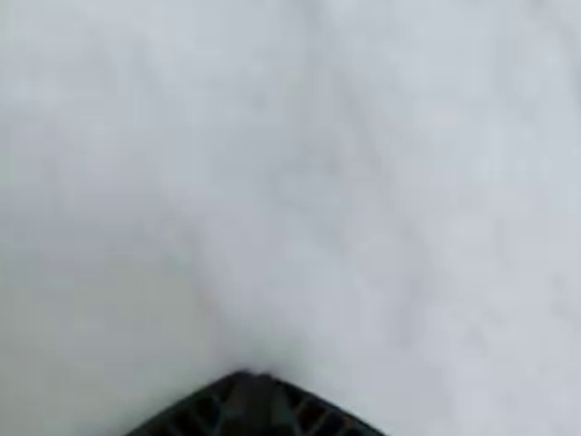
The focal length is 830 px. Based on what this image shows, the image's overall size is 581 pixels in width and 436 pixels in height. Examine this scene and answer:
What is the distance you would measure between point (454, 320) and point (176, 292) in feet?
0.13

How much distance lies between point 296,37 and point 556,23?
3.4cm

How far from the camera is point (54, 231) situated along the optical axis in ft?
0.39

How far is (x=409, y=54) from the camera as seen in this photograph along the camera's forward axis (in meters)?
0.11

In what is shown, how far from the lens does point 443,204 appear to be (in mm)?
116

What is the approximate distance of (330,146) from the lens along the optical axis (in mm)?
115

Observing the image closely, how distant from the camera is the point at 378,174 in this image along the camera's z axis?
0.379ft

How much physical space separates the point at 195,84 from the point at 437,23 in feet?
0.11

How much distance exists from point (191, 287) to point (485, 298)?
0.138ft

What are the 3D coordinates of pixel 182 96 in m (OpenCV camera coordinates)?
(-0.015, -0.016, 0.116)

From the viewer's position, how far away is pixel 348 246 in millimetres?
118

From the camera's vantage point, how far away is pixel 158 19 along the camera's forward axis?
0.11 m

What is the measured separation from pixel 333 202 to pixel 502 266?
0.03m

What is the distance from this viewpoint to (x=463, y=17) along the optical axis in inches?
4.38

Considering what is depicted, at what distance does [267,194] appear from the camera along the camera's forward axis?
0.384ft

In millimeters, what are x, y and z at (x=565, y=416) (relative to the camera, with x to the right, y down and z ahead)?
(40, 29, 120)

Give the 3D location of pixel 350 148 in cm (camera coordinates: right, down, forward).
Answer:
(0.8, -0.9, 11.5)
